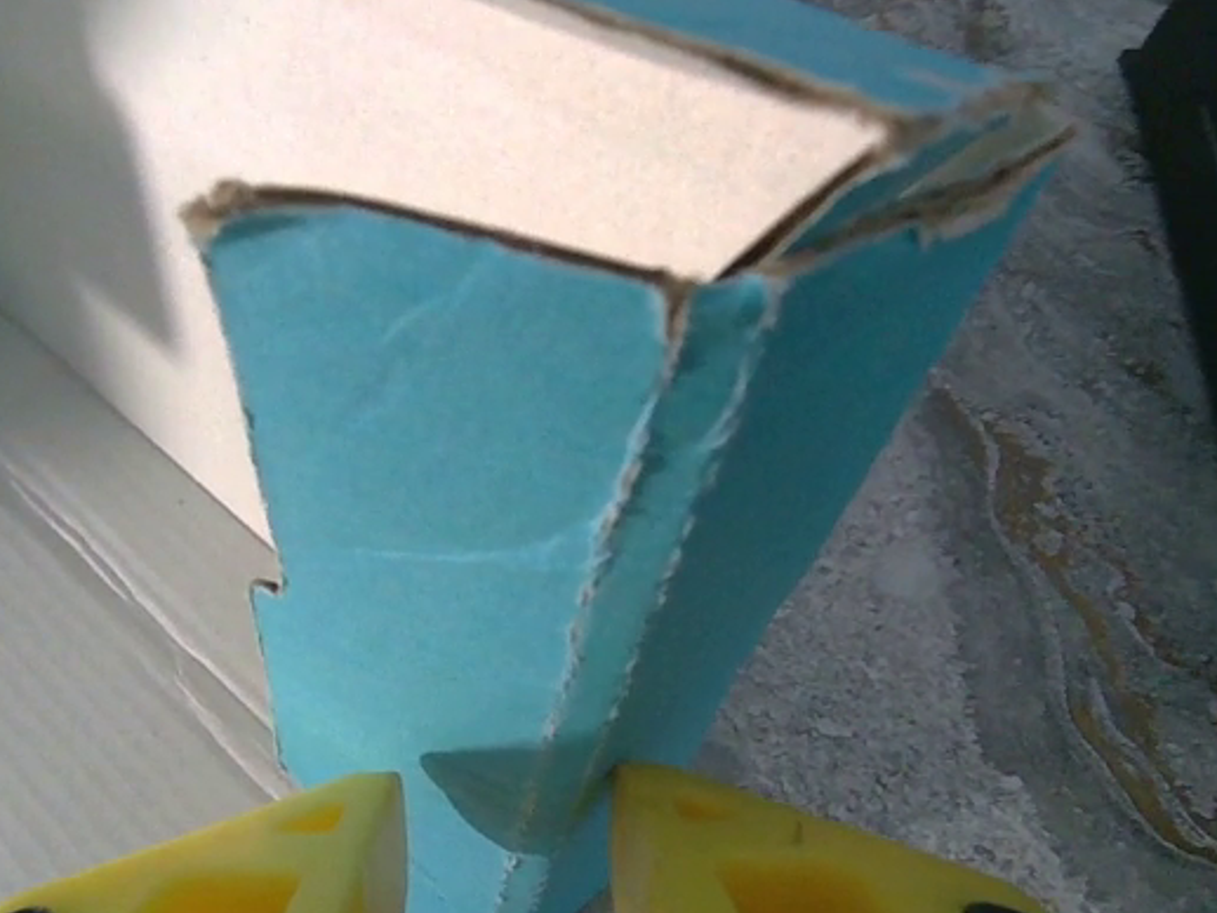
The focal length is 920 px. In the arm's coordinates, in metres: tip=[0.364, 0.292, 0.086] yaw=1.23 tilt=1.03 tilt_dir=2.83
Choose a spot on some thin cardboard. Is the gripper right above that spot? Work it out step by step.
Thin cardboard: pixel (5, 688)
Where the gripper would land: (507, 812)
Error right in the image ≈ -0.097 m
Error up in the image ≈ 0.039 m
Image right, in the arm's axes = (cos(yaw), sin(yaw)) = (cos(1.23), sin(1.23)) = (0.334, 0.942)
Image up, in the arm's axes = (-sin(yaw), cos(yaw)) = (-0.942, 0.334)
Move = error right * image right + error up * image up = -0.097 * (0.334, 0.942) + 0.039 * (-0.942, 0.334) = (-0.069, -0.078) m
New position = tip + move = (0.364, 0.292) + (-0.069, -0.078) = (0.295, 0.214) m
Distance to move = sqrt((-0.069)^2 + (-0.078)^2) = 0.104 m
Lined up (within 0.02 m)? 0.104 >= 0.02, so no
